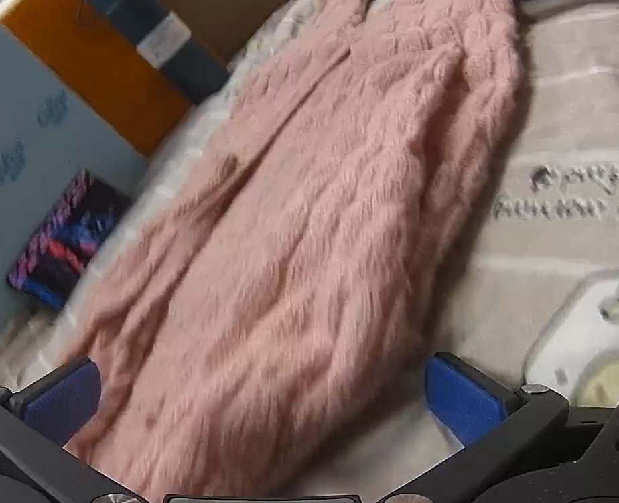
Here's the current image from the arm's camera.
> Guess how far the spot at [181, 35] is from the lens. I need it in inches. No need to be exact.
roughly 22 inches
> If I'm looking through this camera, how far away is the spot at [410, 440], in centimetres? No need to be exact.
roughly 14 centimetres
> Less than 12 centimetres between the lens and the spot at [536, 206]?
no
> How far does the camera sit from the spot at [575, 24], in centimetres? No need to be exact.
roughly 19 centimetres
